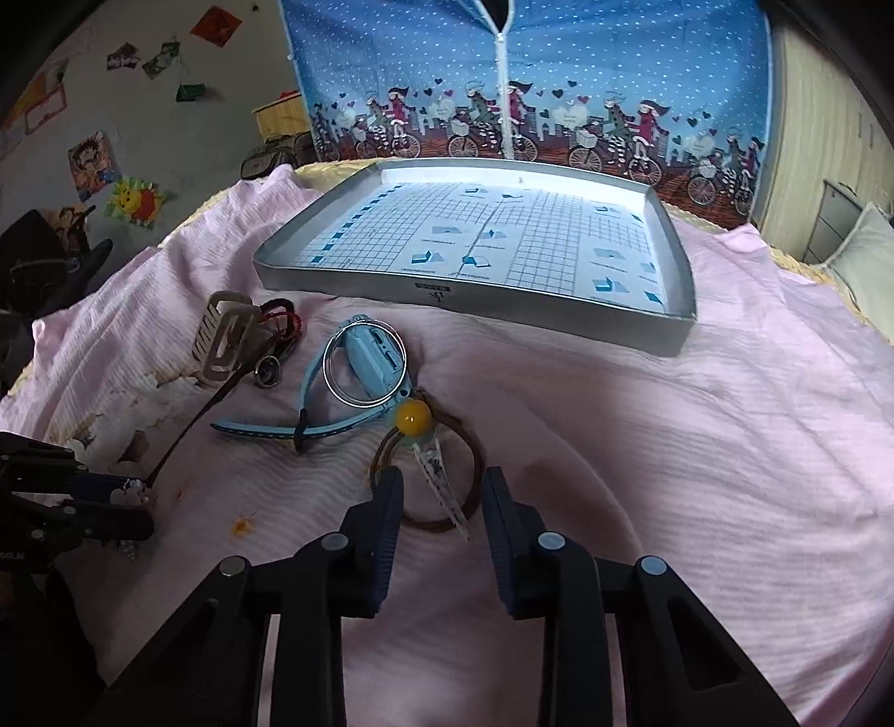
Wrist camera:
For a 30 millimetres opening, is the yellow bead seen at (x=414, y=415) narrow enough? yes
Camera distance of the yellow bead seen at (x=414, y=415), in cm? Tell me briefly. The yellow bead seen at (x=414, y=415) appears at a camera distance of 16.4 centimetres.
